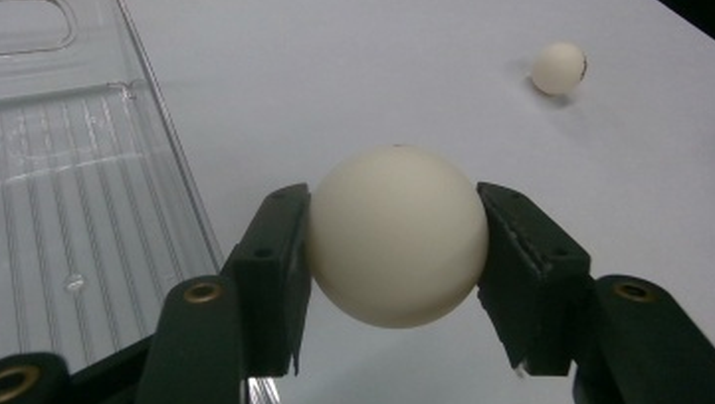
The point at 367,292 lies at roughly 8.1 cm from the camera.
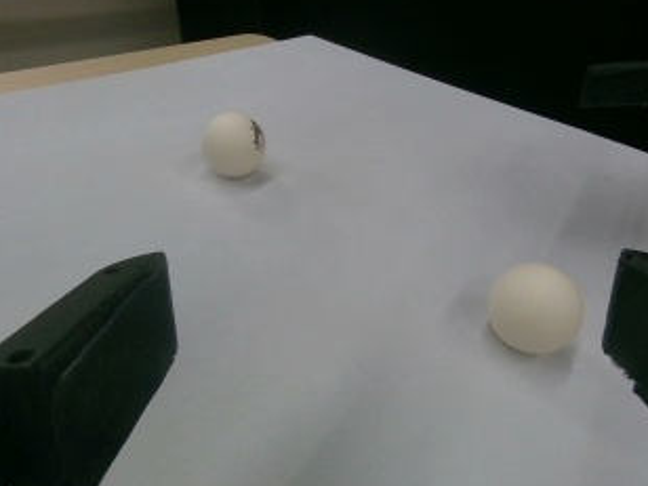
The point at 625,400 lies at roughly 19.0 cm from the camera.
